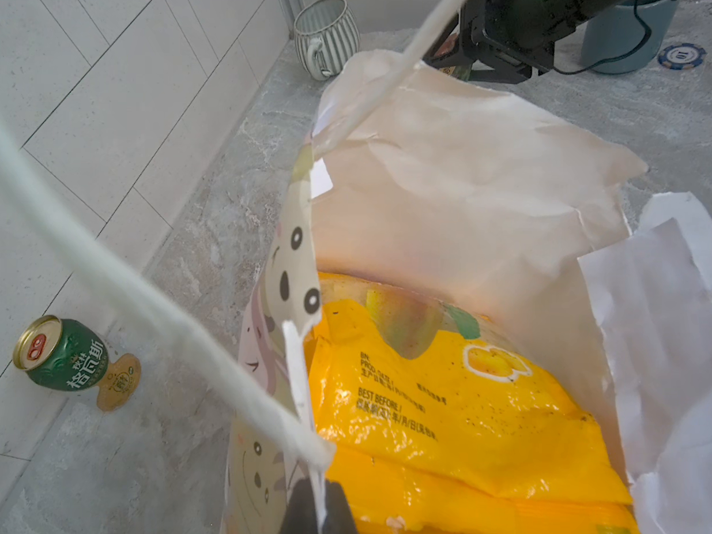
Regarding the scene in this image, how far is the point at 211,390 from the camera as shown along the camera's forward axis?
399 mm

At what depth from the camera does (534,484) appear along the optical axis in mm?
144

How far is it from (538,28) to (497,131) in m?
0.177

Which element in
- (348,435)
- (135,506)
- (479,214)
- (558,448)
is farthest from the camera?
(135,506)

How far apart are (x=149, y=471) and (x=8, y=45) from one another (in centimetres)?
42.6

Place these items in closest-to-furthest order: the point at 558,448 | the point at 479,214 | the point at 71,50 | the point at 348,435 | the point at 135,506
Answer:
the point at 348,435
the point at 558,448
the point at 479,214
the point at 135,506
the point at 71,50

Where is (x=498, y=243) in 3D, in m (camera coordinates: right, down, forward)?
(0.073, -0.011, 0.214)

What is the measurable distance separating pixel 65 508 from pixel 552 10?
1.969 ft

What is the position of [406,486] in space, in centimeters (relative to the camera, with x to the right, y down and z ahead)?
(1.6, 7.0, 13.3)

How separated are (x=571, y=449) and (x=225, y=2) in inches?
27.63

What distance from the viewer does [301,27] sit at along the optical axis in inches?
24.55

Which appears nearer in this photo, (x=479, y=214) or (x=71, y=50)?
(x=479, y=214)

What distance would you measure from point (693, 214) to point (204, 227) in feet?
1.662

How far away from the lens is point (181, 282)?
1.599 ft

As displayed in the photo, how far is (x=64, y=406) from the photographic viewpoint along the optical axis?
427 millimetres

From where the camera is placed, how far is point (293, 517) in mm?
76

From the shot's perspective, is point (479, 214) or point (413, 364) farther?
point (479, 214)

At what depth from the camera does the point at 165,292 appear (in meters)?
0.483

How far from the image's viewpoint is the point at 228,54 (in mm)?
624

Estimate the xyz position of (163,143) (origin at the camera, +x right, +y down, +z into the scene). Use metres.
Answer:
(-0.281, -0.167, 0.533)

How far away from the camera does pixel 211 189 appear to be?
1.867 feet

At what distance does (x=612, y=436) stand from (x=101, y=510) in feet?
1.440

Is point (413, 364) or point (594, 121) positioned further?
point (594, 121)
